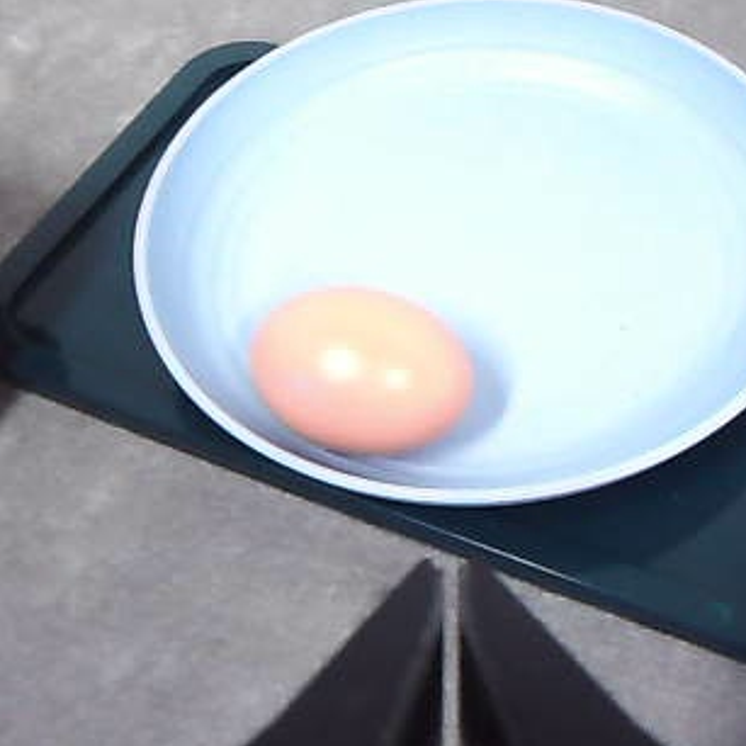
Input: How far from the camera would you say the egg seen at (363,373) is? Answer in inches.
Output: 10.7 inches
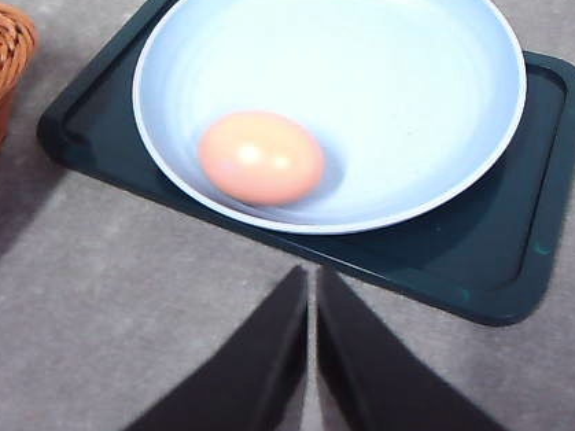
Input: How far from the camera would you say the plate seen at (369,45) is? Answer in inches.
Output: 14.1 inches
